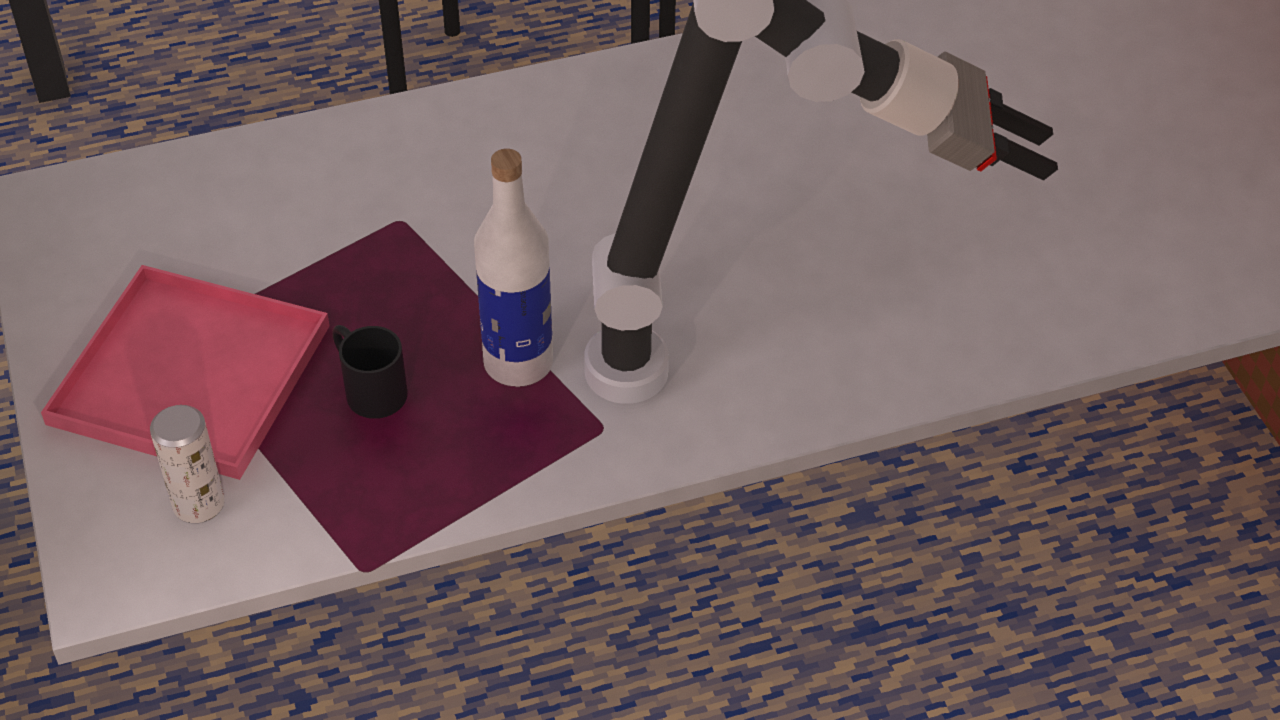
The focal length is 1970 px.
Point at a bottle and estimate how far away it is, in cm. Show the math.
Position in the image: (513, 281)
Edge pixels: (476, 269), (549, 265)
Apparent size = sqrt((549 - 476)**2 + (269 - 265)**2) = 73 px
Real size ~ 7.4 cm
Distance = focal length * real size / apparent size = 1970 * 7.4 / 73 = 199.7 cm
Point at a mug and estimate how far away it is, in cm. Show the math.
Position in the image: (372, 370)
Edge pixels: (364, 327), (384, 416)
Apparent size = sqrt((384 - 364)**2 + (416 - 327)**2) = 91 px
Real size ~ 9.6 cm
Distance = focal length * real size / apparent size = 1970 * 9.6 / 91 = 207.8 cm
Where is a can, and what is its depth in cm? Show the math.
Position in the image: (187, 463)
Edge pixels: (162, 470), (213, 457)
Apparent size = sqrt((213 - 162)**2 + (470 - 457)**2) = 53 px
Real size ~ 5.1 cm
Distance = focal length * real size / apparent size = 1970 * 5.1 / 53 = 189.6 cm
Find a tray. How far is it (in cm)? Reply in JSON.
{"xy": [188, 363], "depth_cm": 214.5}
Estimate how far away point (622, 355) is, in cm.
208.1
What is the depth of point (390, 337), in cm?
208.7
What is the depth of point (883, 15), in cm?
254.0
